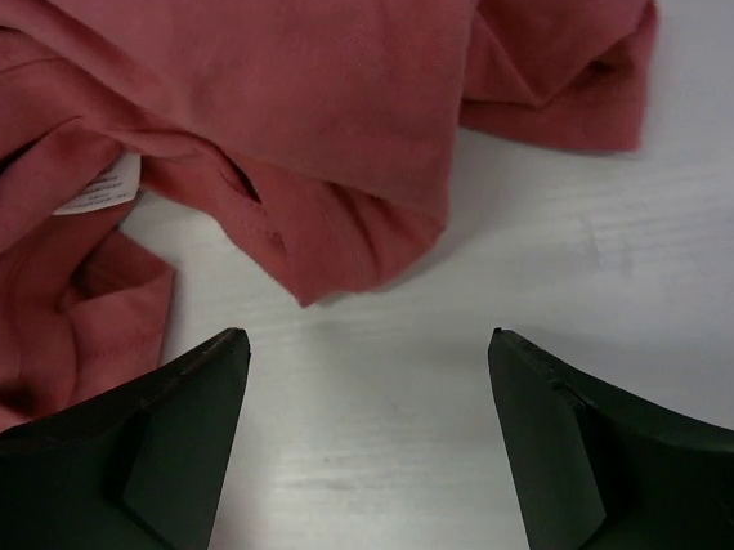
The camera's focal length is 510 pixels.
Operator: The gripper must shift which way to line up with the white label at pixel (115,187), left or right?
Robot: Left
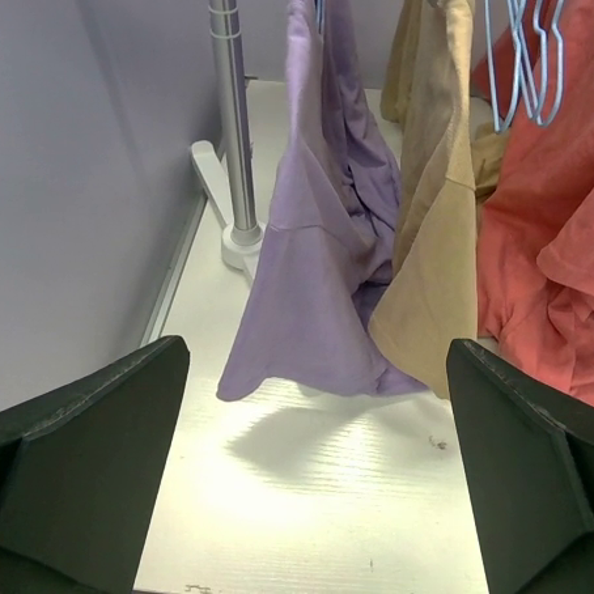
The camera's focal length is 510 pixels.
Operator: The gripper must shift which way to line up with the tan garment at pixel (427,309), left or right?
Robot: Right
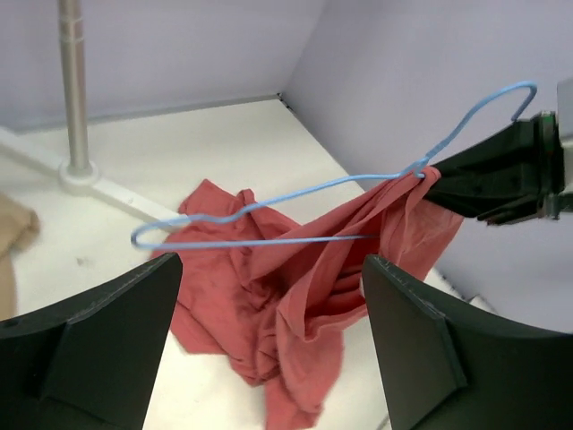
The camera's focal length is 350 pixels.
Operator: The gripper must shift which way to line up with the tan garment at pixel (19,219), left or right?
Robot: Left
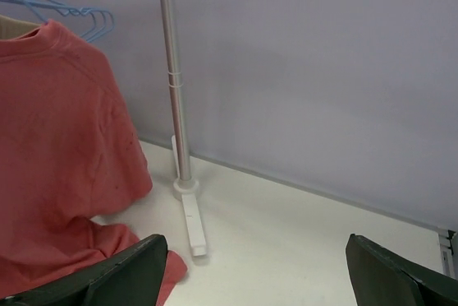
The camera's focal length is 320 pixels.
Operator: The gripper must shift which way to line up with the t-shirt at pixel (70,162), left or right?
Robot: Left
